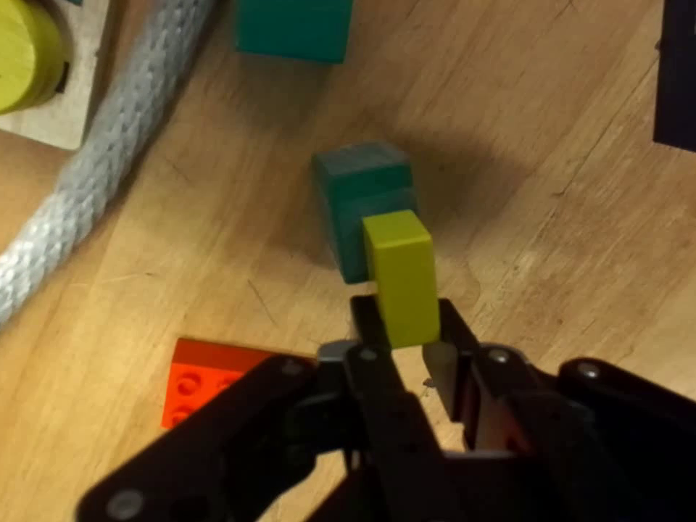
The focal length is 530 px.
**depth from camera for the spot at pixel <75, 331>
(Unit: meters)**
0.210 meters

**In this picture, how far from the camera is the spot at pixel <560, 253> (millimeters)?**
228 millimeters

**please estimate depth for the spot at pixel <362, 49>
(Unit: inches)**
7.3 inches

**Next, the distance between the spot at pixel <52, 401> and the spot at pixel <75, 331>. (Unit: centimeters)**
3.7 centimeters

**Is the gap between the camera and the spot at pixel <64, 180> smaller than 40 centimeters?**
yep

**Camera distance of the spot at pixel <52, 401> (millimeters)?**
221 millimeters

